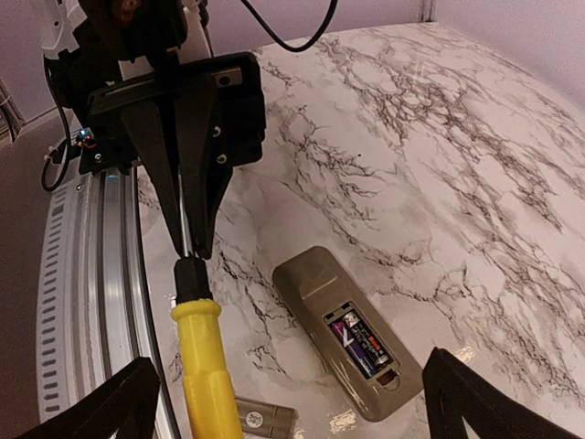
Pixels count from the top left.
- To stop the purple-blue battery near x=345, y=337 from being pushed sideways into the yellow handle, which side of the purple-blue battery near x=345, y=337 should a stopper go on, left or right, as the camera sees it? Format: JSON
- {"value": "left"}
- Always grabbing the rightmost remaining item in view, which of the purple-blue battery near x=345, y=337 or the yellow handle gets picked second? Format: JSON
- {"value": "the yellow handle"}
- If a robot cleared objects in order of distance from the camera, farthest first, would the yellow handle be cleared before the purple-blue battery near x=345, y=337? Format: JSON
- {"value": "no"}
